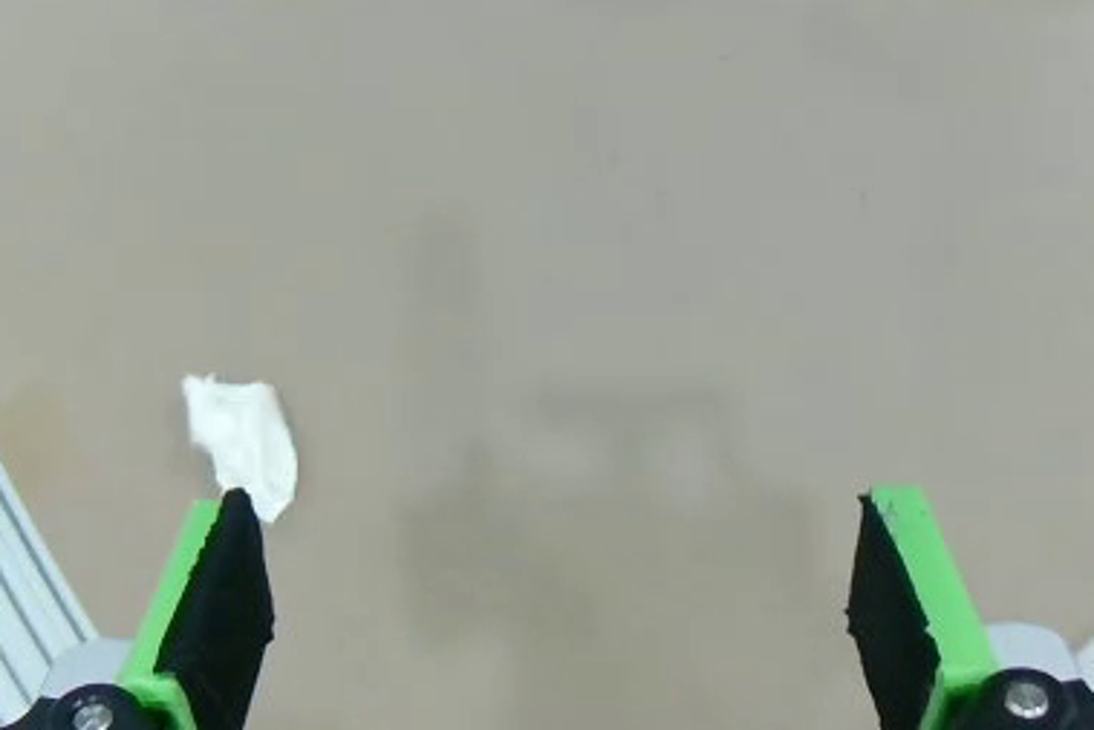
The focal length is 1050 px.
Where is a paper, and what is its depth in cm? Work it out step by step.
Location: (238, 422)
Edge pixels: (223, 384), (269, 521)
Size in pixels = sqrt((269 - 223)^2 + (521 - 384)^2) = 145 px
Actual size: about 6.2 cm
Distance from the camera = focal length * actual size / size in pixels = 1050 * 6.2 / 145 = 44.9 cm
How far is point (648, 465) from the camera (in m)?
0.425
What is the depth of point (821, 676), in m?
0.404
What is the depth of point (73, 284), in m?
0.446
